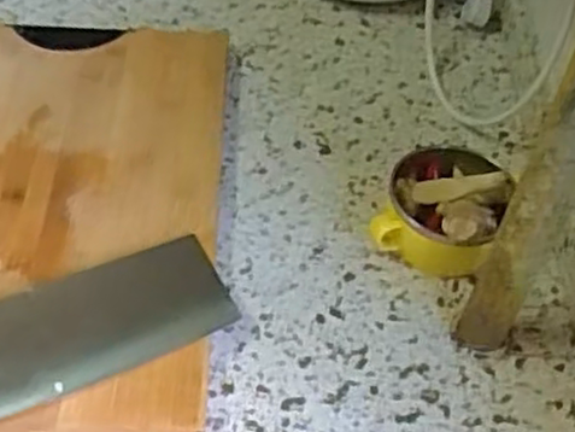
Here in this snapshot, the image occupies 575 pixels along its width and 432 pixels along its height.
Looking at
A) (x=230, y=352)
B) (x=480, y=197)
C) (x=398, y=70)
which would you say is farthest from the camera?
(x=398, y=70)

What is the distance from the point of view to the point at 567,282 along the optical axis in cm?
64.2

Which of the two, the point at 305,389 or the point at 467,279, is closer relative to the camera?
the point at 305,389

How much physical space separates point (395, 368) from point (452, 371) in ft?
0.130

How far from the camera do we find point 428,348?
0.596 meters

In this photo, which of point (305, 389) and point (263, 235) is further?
point (263, 235)

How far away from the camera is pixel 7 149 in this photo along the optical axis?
0.661 metres

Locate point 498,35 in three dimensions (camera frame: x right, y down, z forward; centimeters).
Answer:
(20.8, -17.8, 82.9)

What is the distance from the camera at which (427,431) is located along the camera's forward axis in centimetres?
55.7

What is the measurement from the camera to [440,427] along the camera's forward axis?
560 mm

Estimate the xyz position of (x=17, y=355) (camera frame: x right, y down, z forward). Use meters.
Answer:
(-0.247, 0.127, 0.762)

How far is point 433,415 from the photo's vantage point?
0.565m

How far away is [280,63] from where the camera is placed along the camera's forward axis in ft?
2.578

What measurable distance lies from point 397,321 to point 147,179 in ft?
0.712

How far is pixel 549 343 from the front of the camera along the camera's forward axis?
0.605 metres

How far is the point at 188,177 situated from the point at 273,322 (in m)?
0.129

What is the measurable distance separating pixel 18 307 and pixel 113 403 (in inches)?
10.97

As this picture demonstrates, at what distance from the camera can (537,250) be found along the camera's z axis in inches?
19.47

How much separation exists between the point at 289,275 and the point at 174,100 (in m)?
0.181

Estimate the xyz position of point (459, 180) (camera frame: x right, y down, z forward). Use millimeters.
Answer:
(129, -27, 630)

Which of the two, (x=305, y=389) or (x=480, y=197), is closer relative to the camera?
(x=305, y=389)

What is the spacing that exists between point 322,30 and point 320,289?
0.310m

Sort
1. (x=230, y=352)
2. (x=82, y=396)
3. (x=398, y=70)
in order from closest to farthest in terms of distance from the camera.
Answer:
(x=82, y=396) < (x=230, y=352) < (x=398, y=70)
